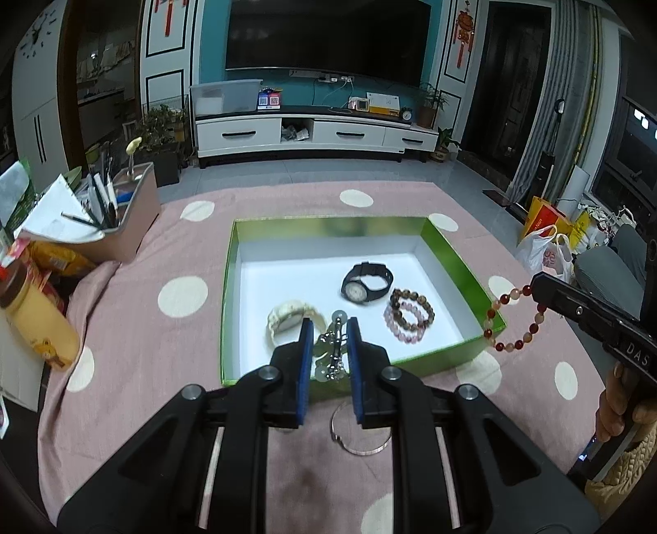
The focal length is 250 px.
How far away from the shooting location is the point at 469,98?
2.017 meters

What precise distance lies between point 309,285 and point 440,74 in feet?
8.481

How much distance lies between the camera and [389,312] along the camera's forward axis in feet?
0.981

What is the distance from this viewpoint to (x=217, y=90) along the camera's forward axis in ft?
4.125

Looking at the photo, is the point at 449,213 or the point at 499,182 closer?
the point at 449,213

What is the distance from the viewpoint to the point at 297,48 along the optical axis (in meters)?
1.373

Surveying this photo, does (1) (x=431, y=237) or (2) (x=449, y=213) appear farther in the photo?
(2) (x=449, y=213)

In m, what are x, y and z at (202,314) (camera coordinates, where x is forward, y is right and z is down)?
(0.271, -0.151, 0.065)

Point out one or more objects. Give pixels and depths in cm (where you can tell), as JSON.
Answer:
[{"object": "yellow bottle", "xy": [37, 321]}, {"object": "silver bangle", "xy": [361, 436]}, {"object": "cream watch", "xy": [288, 318], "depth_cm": 24.9}, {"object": "open green box", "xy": [452, 251], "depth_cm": 30.2}, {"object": "black watch", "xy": [366, 284]}, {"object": "pen holder box", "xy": [123, 222], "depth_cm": 28.1}]

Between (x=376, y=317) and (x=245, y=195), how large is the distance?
0.348 m

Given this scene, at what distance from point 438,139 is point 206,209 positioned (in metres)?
2.477

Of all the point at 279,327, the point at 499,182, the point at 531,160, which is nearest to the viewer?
the point at 279,327

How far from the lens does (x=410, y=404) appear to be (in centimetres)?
6.3

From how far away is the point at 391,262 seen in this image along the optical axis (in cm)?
37.7

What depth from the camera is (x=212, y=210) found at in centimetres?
42.9

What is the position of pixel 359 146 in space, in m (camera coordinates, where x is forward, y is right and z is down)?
(1.852, 0.246, -0.905)

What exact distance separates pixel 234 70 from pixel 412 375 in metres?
2.098

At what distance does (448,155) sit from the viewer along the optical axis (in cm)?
243.6
